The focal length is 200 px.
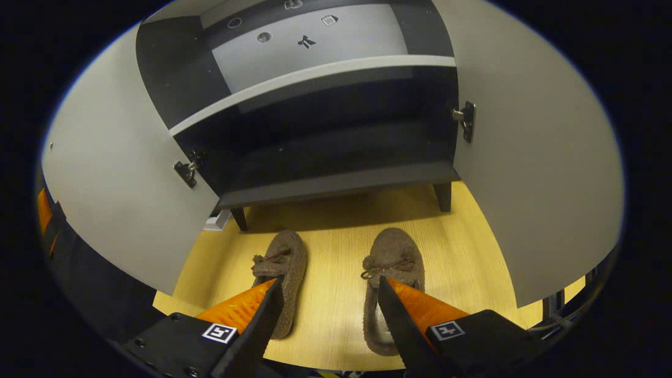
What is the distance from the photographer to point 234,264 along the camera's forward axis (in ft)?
1.207

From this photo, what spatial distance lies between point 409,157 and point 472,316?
327mm

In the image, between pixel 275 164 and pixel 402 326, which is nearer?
pixel 402 326

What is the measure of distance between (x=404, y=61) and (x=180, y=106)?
404mm

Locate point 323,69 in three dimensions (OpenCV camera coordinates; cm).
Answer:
(-1.2, -15.0, 17.9)

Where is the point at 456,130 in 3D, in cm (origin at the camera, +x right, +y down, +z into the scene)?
(17.4, -9.9, 23.4)

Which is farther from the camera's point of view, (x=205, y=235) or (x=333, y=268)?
(x=205, y=235)

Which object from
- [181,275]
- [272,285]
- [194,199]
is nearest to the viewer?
[272,285]

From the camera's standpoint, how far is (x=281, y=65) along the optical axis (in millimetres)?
393

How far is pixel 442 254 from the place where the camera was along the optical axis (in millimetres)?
301

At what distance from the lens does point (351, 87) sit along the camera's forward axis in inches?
16.32

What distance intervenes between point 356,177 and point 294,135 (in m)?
0.279

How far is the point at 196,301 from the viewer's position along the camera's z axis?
28.9cm

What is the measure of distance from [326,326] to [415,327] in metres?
0.248

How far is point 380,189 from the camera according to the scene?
0.310 metres

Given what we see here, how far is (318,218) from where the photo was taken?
44.0 centimetres

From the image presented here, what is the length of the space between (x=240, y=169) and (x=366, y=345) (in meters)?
0.507

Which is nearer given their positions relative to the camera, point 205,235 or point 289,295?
point 289,295

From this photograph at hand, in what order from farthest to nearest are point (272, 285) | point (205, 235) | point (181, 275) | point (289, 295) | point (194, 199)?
point (205, 235)
point (181, 275)
point (194, 199)
point (289, 295)
point (272, 285)

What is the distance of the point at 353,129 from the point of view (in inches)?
19.47

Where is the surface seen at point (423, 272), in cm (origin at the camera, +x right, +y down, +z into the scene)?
(13.2, 13.8, 24.5)

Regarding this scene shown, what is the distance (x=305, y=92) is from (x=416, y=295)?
0.494 metres

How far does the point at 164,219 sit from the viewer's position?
0.216 meters
